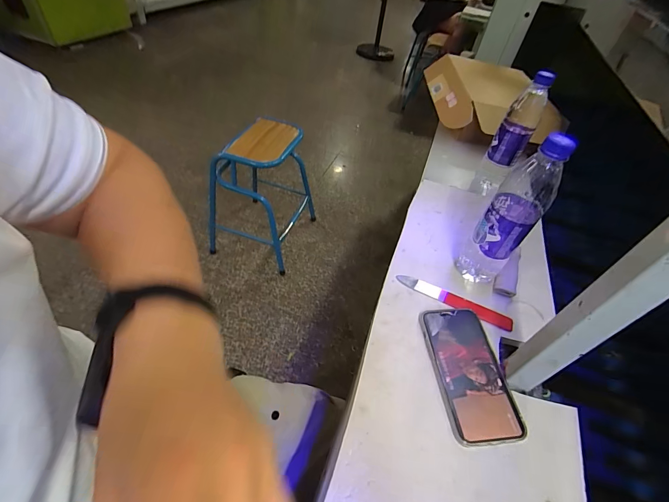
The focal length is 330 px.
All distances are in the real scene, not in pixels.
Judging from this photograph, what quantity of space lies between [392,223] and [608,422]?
117.0cm

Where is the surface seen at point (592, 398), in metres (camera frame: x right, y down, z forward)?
(0.375, 0.214, 0.478)

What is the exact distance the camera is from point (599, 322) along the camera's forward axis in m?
0.285

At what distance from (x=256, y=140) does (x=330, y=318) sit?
77.0cm

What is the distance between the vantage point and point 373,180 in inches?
75.13

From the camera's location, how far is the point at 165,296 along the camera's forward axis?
0.720 ft

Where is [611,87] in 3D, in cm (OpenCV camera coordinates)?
(67.1, -39.6, 79.4)

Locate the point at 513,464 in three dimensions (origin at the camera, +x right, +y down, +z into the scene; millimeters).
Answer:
(188, 224, 345)

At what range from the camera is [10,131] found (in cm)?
19.8

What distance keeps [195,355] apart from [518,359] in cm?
35.6

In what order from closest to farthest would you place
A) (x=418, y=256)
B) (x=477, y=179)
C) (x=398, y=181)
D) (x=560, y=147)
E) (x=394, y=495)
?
(x=394, y=495), (x=560, y=147), (x=418, y=256), (x=477, y=179), (x=398, y=181)

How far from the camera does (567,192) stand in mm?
825

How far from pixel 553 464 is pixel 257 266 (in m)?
1.202

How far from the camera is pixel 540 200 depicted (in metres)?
0.424

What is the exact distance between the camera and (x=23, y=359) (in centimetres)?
21.1

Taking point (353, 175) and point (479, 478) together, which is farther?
point (353, 175)

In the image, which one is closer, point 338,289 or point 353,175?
point 338,289

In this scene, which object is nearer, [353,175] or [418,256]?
[418,256]

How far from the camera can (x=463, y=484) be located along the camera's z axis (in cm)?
33.0

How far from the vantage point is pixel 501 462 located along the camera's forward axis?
1.131 ft

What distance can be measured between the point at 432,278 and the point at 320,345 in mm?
784

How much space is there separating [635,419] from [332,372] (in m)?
0.816

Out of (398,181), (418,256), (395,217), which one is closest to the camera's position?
(418,256)
